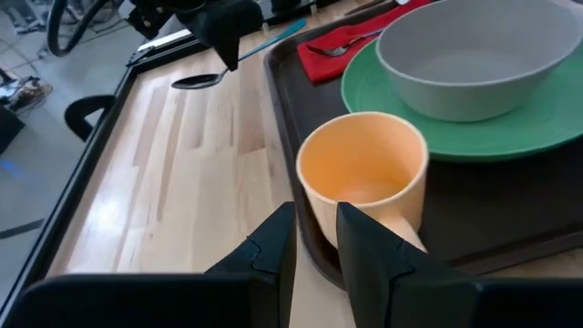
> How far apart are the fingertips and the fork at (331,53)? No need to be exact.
That's about 0.41 m.
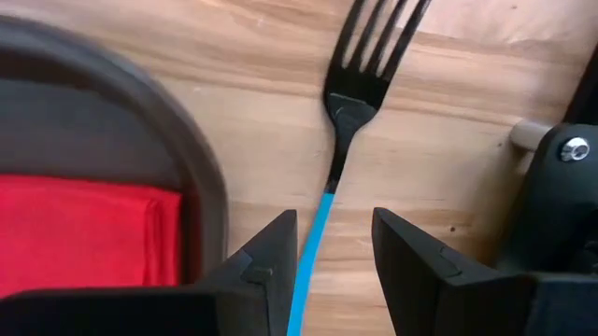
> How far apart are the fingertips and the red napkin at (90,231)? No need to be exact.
That's about 0.10 m.
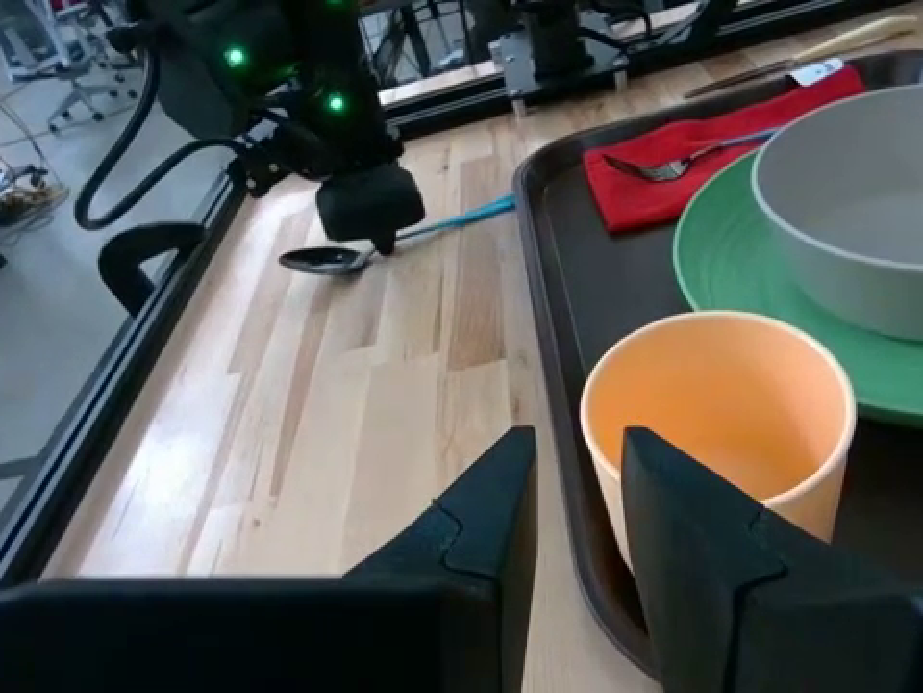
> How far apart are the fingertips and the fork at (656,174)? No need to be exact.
That's about 0.41 m.
